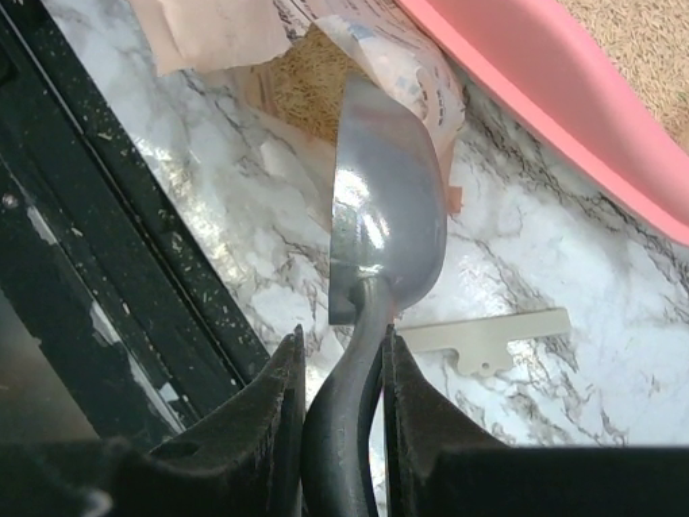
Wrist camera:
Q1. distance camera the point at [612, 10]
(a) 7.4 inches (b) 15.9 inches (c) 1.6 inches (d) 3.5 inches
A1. b

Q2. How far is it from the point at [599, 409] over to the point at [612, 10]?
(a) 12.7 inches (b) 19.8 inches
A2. a

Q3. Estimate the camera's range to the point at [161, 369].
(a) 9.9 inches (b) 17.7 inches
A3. b

